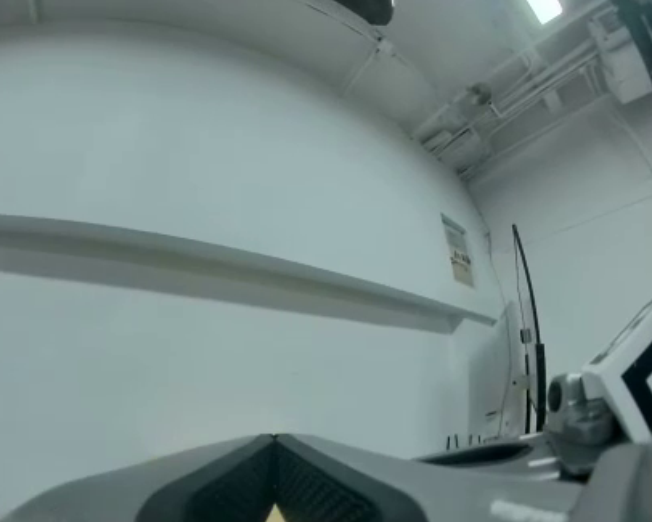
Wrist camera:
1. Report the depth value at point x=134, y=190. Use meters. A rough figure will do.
Around 0.64 meters.
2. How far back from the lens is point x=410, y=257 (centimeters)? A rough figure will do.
Around 138 centimeters.
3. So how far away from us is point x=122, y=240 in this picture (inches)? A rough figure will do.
Around 25 inches.
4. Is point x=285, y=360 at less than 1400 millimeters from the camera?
Yes.
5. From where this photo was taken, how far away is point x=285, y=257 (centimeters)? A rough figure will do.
Around 88 centimeters.
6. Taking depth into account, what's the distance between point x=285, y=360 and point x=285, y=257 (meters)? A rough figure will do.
Around 0.40 meters.
